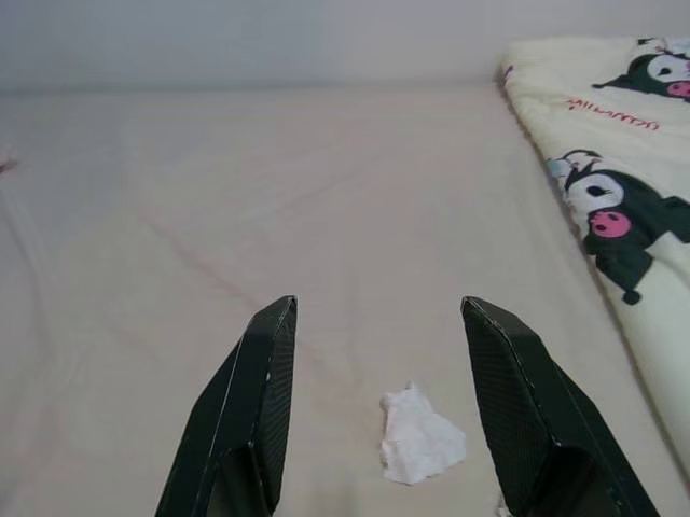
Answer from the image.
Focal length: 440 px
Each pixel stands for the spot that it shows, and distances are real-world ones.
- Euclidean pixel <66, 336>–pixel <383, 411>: 36cm.
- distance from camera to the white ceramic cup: Not in the image.
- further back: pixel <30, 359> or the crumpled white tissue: Pixel <30, 359>.
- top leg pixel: Not in view.
